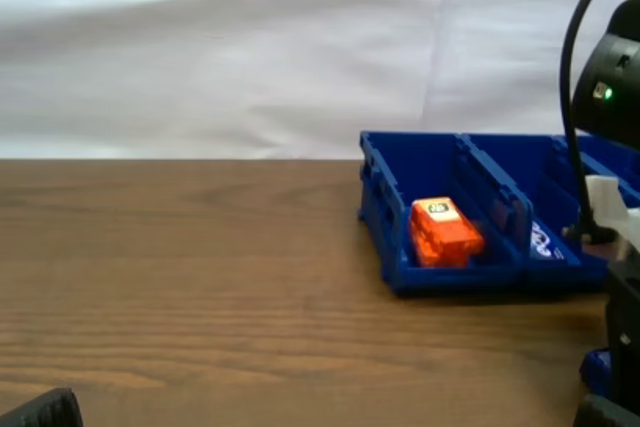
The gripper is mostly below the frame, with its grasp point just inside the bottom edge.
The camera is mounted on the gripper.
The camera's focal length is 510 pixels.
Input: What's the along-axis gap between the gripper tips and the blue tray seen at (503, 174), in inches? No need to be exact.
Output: In the pointing direction, the distance still to close between the jaws and the blue tray seen at (503, 174) is 13 inches.
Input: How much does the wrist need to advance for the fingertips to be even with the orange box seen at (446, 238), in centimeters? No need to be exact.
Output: Along the gripper's pointing direction, the orange box seen at (446, 238) lies ahead of the fingertips by 29 centimeters.
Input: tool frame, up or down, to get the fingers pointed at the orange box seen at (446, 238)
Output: To aim directly at the orange box seen at (446, 238), the end effector must shift, in its own frame, down.
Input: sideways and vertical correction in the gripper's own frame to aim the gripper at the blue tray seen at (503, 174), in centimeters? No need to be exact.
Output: In the tool frame, pointing the fingers straight at the blue tray seen at (503, 174) calls for a shift of 13 centimeters to the right and 6 centimeters down.
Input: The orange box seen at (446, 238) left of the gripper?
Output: No.
